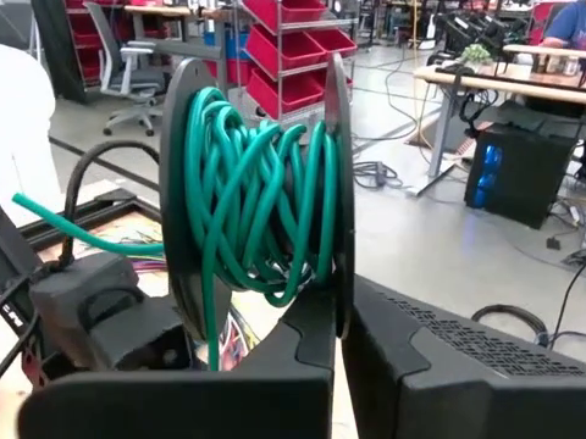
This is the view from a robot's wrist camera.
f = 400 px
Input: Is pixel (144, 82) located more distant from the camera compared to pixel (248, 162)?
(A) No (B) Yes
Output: (B) Yes
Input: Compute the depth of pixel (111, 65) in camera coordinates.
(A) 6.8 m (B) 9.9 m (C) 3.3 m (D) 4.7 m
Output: (C) 3.3 m
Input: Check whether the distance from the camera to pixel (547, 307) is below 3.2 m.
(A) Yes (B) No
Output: (A) Yes
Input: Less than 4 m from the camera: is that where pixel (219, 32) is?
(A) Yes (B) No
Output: (A) Yes
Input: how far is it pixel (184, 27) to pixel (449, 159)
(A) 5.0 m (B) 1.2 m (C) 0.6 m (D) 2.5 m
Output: (D) 2.5 m
